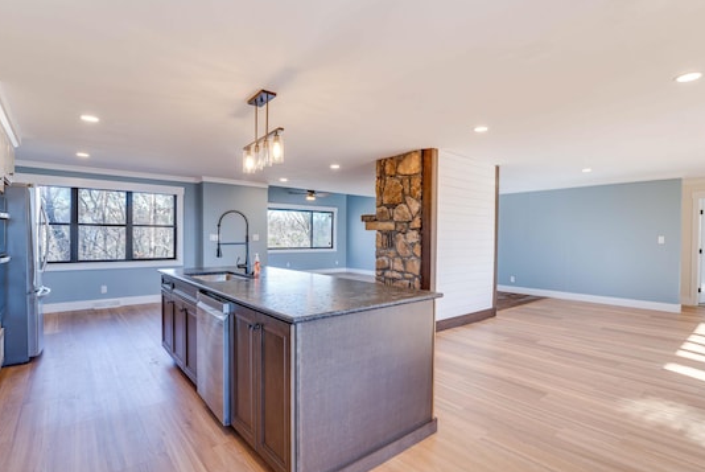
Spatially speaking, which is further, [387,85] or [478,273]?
[478,273]

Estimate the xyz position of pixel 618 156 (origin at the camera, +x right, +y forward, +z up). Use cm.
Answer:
(349, 471, 104)

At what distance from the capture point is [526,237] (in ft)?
25.8

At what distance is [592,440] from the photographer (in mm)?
2219

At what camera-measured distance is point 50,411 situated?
2.63 m

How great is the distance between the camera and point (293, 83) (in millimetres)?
2573

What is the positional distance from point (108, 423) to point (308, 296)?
5.36 feet

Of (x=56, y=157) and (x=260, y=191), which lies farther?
(x=260, y=191)

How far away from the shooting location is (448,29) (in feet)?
6.15

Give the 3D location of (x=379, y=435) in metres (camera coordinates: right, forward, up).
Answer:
(0.15, 2.05, -1.12)

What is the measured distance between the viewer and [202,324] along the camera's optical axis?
2.58m

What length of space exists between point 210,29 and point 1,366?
3.79 metres

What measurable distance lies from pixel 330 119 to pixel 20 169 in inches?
204

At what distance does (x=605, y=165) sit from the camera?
211 inches

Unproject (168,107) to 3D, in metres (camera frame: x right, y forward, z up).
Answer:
(-1.54, 3.10, 1.07)

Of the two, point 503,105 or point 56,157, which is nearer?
point 503,105

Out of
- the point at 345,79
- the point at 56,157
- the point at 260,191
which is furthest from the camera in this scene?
the point at 260,191

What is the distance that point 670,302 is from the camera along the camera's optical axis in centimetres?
610

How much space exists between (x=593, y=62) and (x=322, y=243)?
8.91 m

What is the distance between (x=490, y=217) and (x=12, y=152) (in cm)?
591

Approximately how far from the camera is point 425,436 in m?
2.28

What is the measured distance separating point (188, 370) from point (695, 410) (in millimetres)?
3890

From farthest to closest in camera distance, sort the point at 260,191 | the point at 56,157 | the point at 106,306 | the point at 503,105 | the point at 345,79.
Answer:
the point at 260,191 → the point at 106,306 → the point at 56,157 → the point at 503,105 → the point at 345,79
